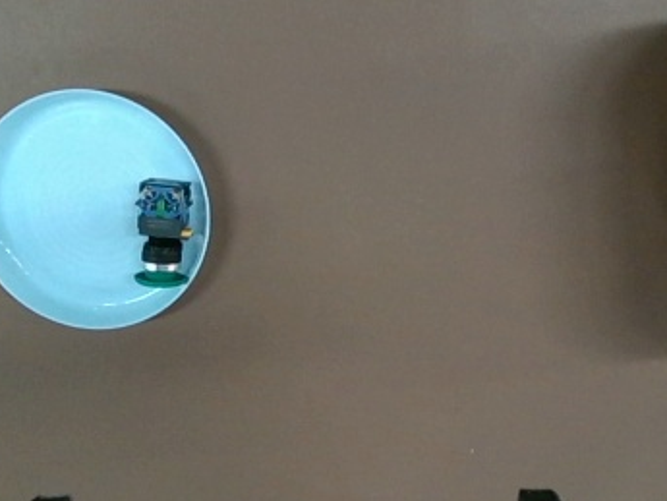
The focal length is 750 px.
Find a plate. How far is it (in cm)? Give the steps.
Location: (60, 165)
Edge pixels: (88, 89), (88, 327)
Span in pixels = 327 - 89 = 238 px
Physical span ≈ 18.3 cm
Distance from the camera = focal length · physical span / span in pixels = 750 · 18.3 / 238 = 57.7 cm
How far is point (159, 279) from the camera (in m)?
0.559
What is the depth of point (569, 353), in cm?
58.9
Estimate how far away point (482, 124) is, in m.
0.554
